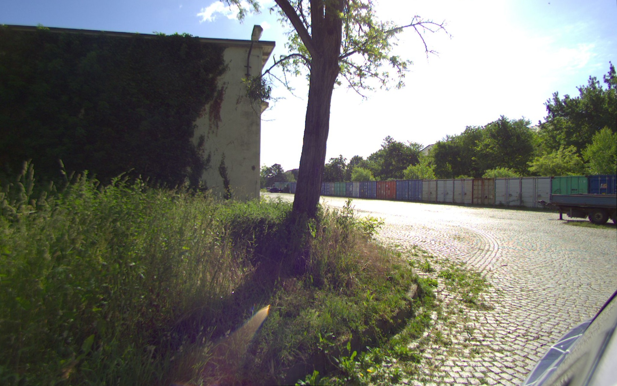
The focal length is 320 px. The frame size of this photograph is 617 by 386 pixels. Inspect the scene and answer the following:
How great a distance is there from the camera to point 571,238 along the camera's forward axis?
32.4 ft

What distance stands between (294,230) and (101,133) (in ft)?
22.7

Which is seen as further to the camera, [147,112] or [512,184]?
[512,184]

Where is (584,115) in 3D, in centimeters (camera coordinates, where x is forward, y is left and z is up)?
(3814, -3351, 849)

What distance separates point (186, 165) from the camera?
366 inches

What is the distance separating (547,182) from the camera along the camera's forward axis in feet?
82.2

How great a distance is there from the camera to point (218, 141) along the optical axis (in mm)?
9655

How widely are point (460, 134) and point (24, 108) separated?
2460 inches

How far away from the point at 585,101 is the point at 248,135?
146 feet

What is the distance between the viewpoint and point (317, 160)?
5.56 metres

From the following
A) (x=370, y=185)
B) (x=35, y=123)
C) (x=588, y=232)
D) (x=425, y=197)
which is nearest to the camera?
(x=35, y=123)

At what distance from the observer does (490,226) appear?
1296 cm

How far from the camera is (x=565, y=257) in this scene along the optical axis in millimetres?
7052

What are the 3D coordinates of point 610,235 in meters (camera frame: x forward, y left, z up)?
(10.79, -10.36, -1.49)

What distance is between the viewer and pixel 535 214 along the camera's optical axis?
20.0 metres

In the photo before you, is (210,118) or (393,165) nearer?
(210,118)

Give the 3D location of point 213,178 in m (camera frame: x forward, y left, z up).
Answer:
(9.61, 2.73, 0.31)

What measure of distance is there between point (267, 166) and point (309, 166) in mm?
11151

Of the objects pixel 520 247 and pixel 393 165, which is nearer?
pixel 520 247

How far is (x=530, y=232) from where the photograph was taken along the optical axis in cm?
1137

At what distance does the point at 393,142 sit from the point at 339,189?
26.4 meters

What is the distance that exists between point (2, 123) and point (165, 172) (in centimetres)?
376

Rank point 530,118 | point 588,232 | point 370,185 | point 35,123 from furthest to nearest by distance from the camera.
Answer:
1. point 530,118
2. point 370,185
3. point 588,232
4. point 35,123
